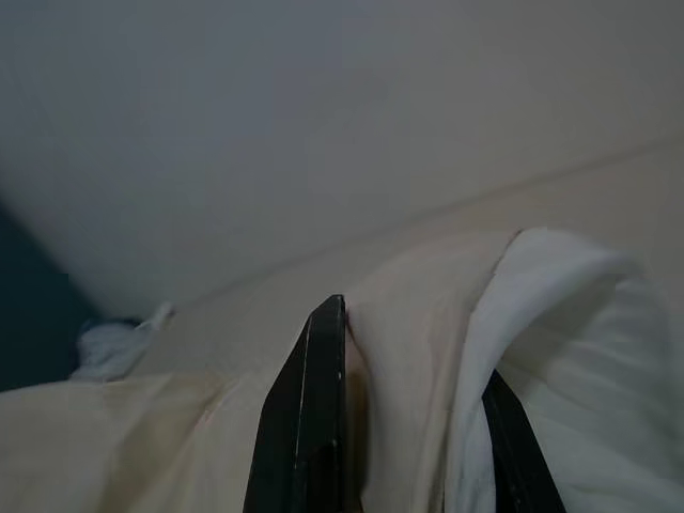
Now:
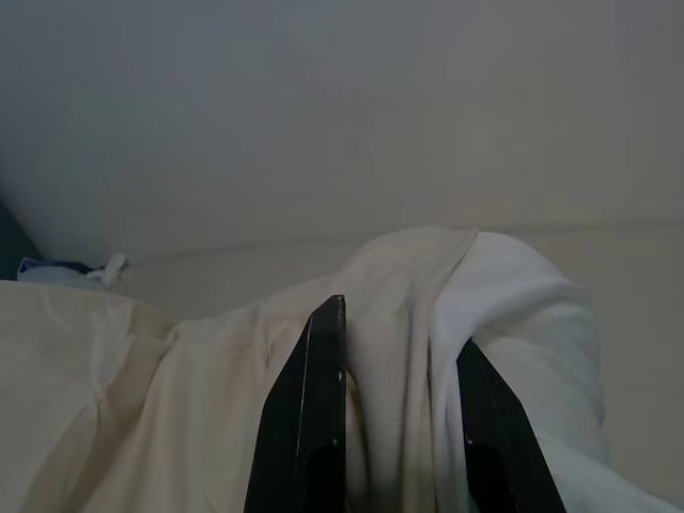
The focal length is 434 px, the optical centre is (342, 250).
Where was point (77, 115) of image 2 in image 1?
[102, 176]
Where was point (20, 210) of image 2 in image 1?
[76, 277]
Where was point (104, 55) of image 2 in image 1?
[112, 116]
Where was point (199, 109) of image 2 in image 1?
[198, 139]
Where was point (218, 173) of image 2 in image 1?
[229, 195]
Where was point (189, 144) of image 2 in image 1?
[197, 174]
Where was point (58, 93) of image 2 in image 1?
[83, 161]
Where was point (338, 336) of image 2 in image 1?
on the gripper
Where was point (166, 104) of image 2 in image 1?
[170, 143]
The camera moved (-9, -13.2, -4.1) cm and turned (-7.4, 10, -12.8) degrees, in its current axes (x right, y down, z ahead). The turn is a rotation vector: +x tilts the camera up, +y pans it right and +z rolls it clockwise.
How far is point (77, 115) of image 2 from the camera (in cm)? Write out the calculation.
Match in image 1: (102, 176)
Lens distortion: small
Corrected for the turn = (102, 176) rotated by (7.4, -10, 12.8) degrees = (13, 34)
Disparity in y = 34 - 115 = -81 px
Pixels from centre = 34 - 250 = -216 px
Depth = (focal length × move down - pixels from centre × move ahead) / disparity = (434 × (-13.2) - (-216) × (-4.1)) / (-81) = (-5728.8 - 885.6) / (-81) = -6614.4 / (-81) = 81.7 cm
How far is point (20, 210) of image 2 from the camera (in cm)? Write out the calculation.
Match in image 1: (76, 277)
Lens distortion: small
Corrected for the turn = (76, 277) rotated by (7.4, -10, 12.8) degrees = (-38, 143)
Disparity in y = 143 - 210 = -67 px
Pixels from centre = 143 - 250 = -107 px
Depth = (focal length × move down - pixels from centre × move ahead) / disparity = (434 × (-13.2) - (-107) × (-4.1)) / (-67) = (-5728.8 - 438.7) / (-67) = -6167.5 / (-67) = 92.1 cm
